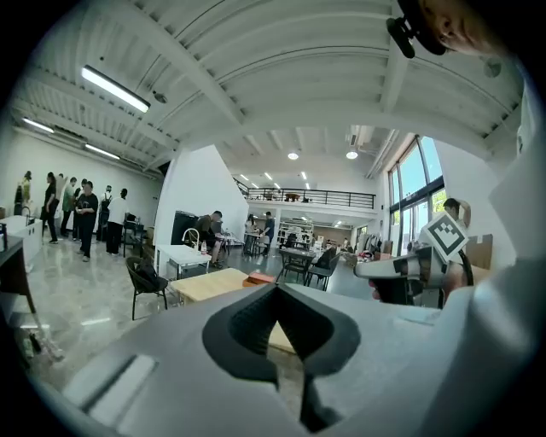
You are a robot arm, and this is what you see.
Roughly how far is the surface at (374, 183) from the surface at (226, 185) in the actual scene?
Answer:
23.4 ft
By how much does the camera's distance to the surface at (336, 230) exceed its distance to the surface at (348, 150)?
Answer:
5.4 ft
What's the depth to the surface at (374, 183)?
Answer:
18.4 ft
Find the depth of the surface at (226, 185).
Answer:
14.4 ft
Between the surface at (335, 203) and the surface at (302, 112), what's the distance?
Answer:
19.5 ft
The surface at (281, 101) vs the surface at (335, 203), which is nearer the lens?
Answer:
the surface at (281, 101)
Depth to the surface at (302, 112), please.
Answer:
4.2 ft
